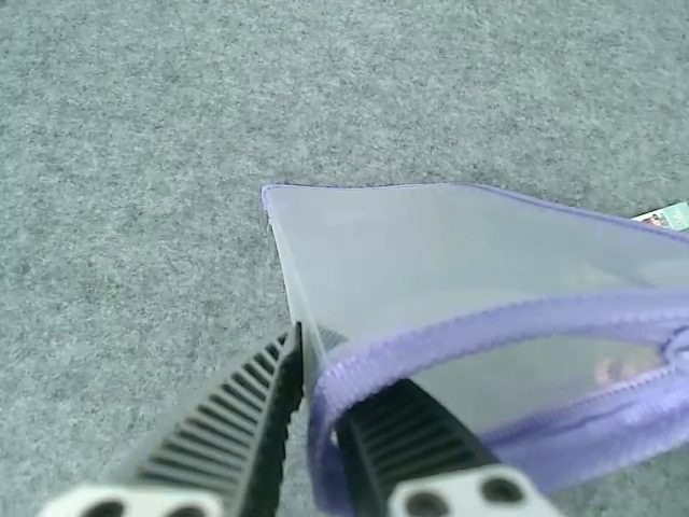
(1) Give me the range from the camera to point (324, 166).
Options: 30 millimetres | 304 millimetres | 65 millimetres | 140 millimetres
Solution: 304 millimetres
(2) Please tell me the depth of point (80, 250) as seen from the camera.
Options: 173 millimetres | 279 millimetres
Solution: 279 millimetres
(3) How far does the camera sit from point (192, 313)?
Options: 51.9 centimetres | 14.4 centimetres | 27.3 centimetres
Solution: 27.3 centimetres
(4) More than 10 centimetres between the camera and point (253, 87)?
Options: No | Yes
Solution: Yes
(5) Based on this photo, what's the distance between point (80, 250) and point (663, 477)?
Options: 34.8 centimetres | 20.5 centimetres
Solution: 34.8 centimetres
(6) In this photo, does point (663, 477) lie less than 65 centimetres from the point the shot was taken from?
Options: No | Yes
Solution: Yes
